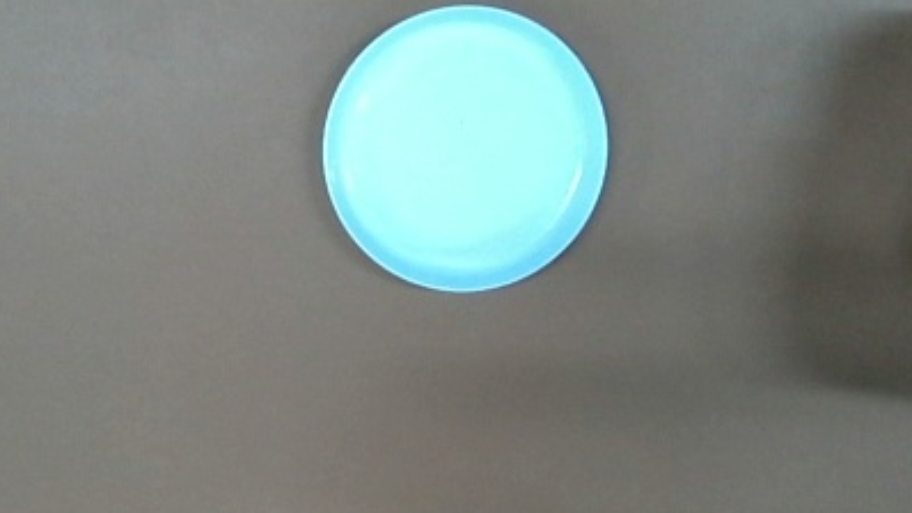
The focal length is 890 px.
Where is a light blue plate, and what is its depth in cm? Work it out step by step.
Location: (466, 124)
Edge pixels: (324, 150), (608, 150)
Size in the image = 608 − 324 = 284 px
True size ≈ 18.6 cm
Depth = focal length × true size ÷ size in the image = 890 × 18.6 ÷ 284 = 58.3 cm
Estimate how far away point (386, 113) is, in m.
0.59
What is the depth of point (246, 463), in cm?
64.7
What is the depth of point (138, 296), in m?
0.63
